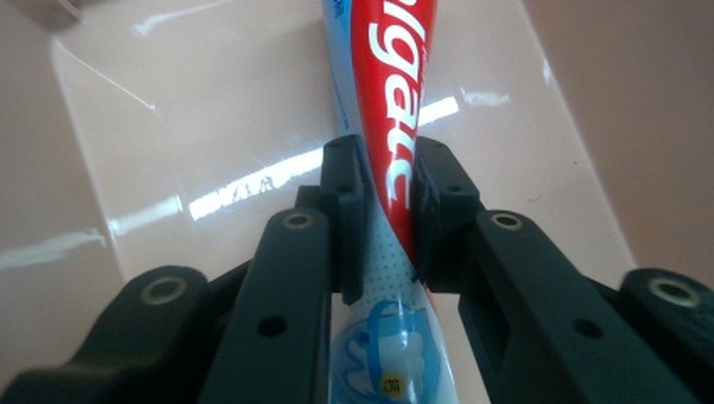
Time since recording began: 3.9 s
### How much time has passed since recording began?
3.9 seconds have passed since recording began.

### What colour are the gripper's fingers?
Black or dark grey

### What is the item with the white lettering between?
It is between the two fingers of the gripper.

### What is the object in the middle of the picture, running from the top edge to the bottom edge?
It is a tube of toothpaste.

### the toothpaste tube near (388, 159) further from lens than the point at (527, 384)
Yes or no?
Yes.

